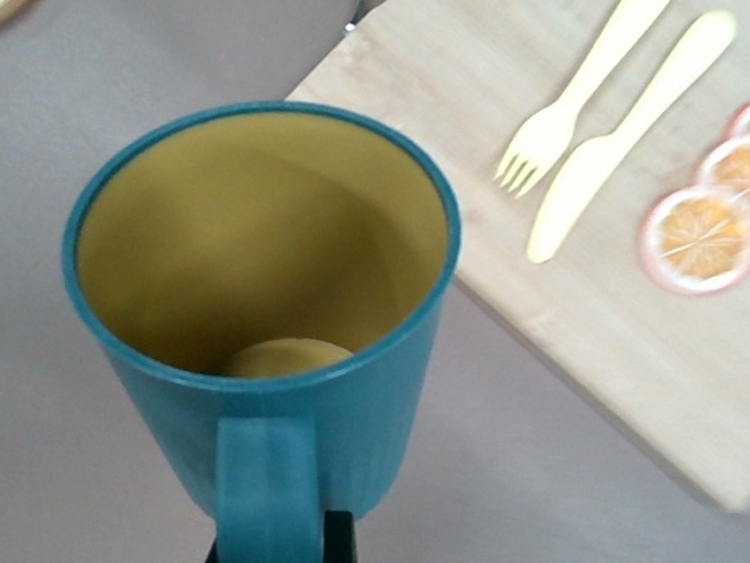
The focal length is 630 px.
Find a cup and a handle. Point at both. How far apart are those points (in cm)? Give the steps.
Cup: at (262, 251), depth: about 18.0 cm
Handle: at (700, 46), depth: about 34.5 cm
Offset across the image: about 26.4 cm
Depth offset = 34.5 - 18.0 = 16.5 cm
Distance = sqrt(offset across the image^2 + depth offset^2) = sqrt(26.4^2 + 16.5^2) = 31.1 cm
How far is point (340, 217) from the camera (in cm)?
16.5
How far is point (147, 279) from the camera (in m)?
0.163
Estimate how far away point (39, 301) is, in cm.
34.8
